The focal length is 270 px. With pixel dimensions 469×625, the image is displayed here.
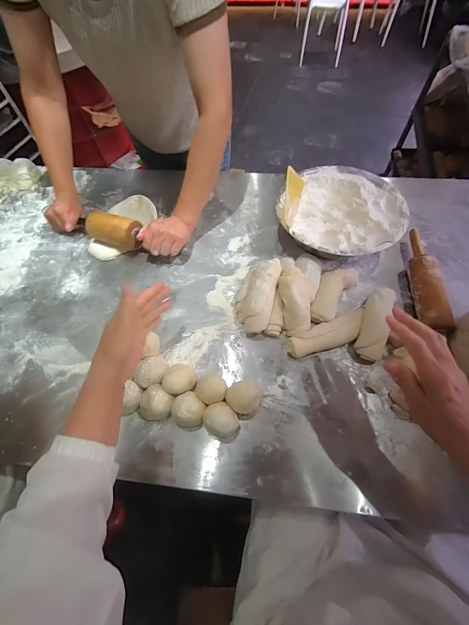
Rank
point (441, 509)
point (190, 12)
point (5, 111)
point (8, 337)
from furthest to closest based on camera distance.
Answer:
point (5, 111)
point (8, 337)
point (190, 12)
point (441, 509)

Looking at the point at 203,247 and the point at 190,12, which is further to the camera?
the point at 203,247

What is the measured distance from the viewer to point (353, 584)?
38.5 cm

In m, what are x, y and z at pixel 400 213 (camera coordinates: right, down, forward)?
(0.366, -0.218, 0.592)

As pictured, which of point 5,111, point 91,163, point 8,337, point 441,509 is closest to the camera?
point 441,509

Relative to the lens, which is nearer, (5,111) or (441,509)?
(441,509)

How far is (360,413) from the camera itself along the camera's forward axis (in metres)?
0.47

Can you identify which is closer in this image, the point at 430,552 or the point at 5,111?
the point at 430,552

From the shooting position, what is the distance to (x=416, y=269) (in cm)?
56.3

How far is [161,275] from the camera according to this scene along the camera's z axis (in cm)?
63.5

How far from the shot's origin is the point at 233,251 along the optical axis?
658mm

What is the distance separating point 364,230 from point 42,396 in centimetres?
73.3

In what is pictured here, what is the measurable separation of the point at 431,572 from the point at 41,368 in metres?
0.74

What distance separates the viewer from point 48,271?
65.5cm

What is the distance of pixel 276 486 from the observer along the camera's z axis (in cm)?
41.9

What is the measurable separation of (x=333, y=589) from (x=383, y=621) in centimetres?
9.4

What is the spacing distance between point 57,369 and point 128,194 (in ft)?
1.69

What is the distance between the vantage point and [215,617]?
50.0 centimetres

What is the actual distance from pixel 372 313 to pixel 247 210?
16.77 inches

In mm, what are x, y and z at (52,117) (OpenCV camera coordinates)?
(-432, -463, 637)

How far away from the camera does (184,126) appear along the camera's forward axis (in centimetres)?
73.0

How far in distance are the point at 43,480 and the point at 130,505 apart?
3.449 feet

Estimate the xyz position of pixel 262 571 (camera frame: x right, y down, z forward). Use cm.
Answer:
(4.4, 40.2, 41.7)
